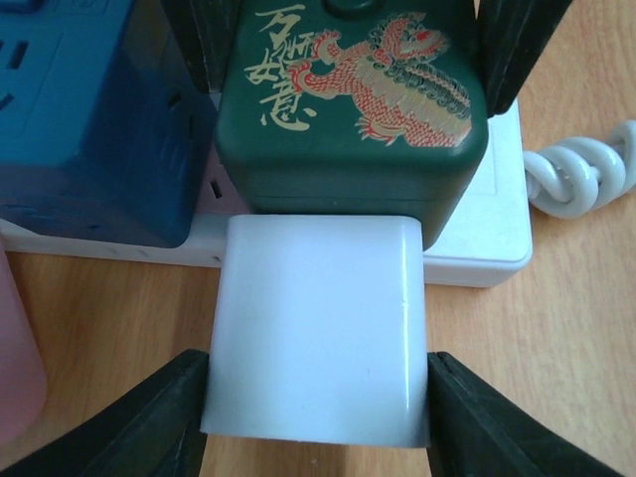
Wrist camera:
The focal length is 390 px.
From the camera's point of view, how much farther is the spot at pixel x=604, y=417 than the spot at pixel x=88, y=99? 5.0 cm
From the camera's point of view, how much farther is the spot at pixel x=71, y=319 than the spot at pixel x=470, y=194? 2.5 cm
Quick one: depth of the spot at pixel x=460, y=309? 14.9 cm
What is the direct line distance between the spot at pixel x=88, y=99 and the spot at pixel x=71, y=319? 11.1 cm
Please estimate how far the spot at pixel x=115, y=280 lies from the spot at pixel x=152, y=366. 4.0 cm
